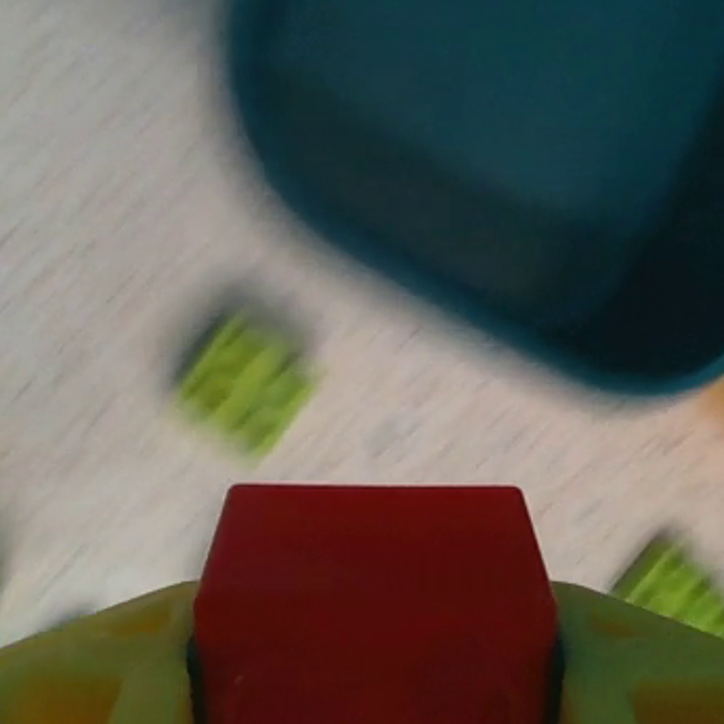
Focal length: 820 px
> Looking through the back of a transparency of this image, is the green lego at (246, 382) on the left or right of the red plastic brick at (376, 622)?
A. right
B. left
A. right
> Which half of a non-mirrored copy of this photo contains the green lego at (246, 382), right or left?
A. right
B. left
B. left
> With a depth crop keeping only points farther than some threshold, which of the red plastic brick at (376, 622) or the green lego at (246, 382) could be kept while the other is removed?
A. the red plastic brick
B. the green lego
B. the green lego
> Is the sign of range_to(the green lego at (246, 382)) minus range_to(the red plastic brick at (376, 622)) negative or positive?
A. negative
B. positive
B. positive
